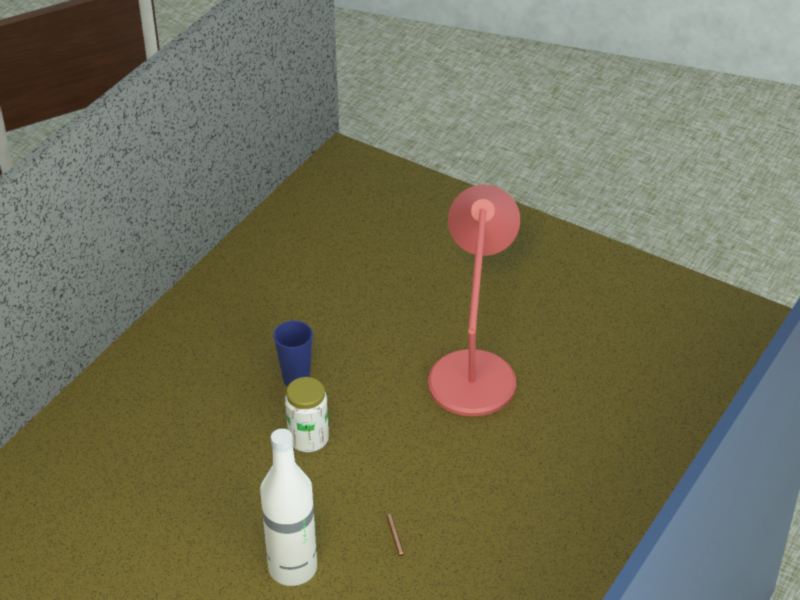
### Let me know the depth of the cup at (294, 349).
2.74 m

### How far from the camera would you say the point at (474, 356) is?
2.72 m

### Tell me which of the point at (290, 446) and the point at (551, 318) sits nearer to the lens.
the point at (290, 446)

### In the actual world, the point at (264, 449) is how far from the bottle at (288, 516)?
0.33 m

### Check: the bottle at (288, 516) nearer than 6 m to camera?
yes

### How far do you reckon the jar at (307, 414) is from the cup at (294, 349)?
0.14 m

### If you measured straight from the point at (80, 317) to the point at (474, 356) with a ruler, what would you get?
0.67 m

### depth from camera for the jar at (307, 414)
2.64 m

